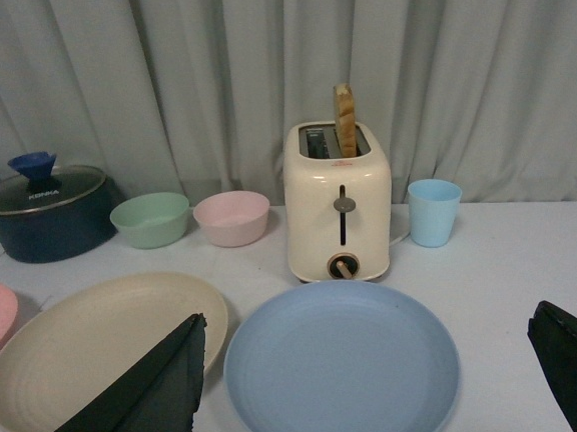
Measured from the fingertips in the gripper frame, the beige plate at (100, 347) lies 24.9 cm to the left, 26.1 cm down and 23.2 cm forward.
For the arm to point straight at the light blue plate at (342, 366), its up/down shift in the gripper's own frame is 25.7 cm down.
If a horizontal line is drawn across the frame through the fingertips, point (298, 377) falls below it.
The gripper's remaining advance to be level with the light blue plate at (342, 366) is 20.4 cm.
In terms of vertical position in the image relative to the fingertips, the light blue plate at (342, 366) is further down.
